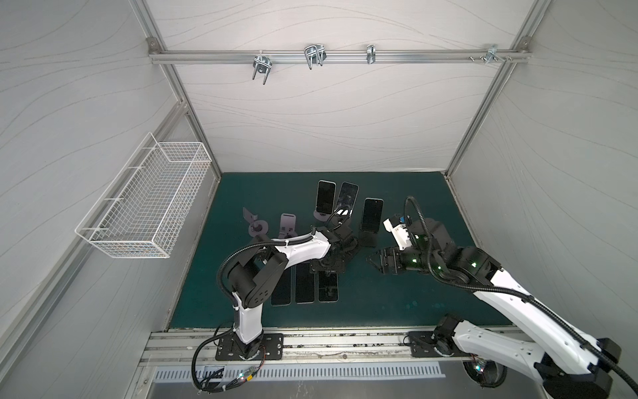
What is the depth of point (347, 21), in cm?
77.0
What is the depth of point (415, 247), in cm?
55.0
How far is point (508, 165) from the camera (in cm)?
88.6
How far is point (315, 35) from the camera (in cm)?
79.7
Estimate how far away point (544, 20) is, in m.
0.747
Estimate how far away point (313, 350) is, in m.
0.750
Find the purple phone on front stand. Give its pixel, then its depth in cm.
(304, 281), 87.0 cm
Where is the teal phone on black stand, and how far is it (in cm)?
(373, 209), 92.2 cm
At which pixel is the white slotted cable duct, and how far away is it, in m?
(176, 375), 0.705 m
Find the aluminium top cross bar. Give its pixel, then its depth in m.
(155, 56), 0.782 m
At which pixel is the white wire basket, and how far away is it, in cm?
(140, 213), 68.9 cm
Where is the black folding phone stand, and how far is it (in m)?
(345, 257), 0.919 m
